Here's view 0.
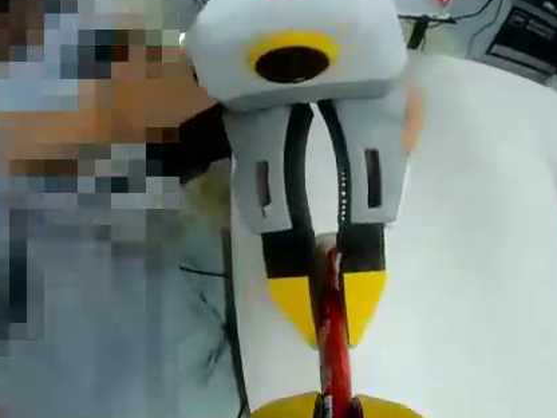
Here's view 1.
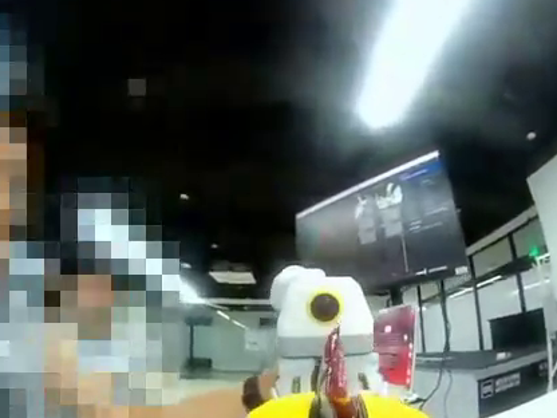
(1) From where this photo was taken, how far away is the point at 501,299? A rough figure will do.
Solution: roughly 2886 mm
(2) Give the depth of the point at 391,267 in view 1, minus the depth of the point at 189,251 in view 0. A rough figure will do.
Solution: 248 mm
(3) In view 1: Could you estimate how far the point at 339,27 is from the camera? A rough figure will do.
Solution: roughly 1435 mm
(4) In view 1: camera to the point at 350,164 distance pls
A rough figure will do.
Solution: roughly 2509 mm
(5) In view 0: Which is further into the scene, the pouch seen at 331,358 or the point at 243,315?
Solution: the point at 243,315
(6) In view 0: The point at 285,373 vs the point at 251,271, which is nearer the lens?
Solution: the point at 285,373
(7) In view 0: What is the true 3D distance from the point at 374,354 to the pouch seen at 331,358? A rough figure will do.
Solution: roughly 244 mm
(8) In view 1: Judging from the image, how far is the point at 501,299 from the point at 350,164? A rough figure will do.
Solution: roughly 2915 mm
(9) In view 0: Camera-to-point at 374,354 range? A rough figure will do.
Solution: roughly 305 mm
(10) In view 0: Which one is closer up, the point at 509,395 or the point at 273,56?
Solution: the point at 273,56
